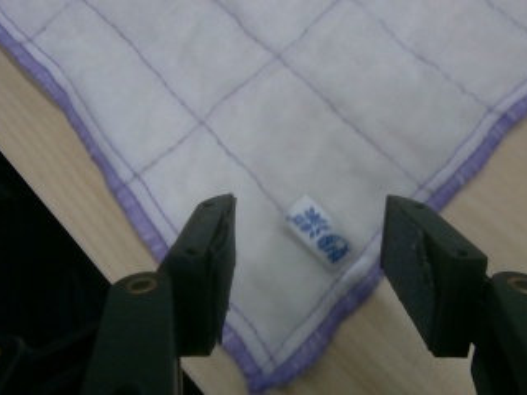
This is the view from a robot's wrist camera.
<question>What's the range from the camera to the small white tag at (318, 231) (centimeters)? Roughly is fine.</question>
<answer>Maybe 13 centimeters.</answer>
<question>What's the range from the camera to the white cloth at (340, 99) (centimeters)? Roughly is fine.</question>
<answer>Maybe 15 centimeters.</answer>
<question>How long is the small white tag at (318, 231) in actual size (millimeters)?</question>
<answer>I'd say 26 millimeters.</answer>
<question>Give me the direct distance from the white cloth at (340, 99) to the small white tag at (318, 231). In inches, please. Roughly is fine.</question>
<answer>That's roughly 2 inches.</answer>
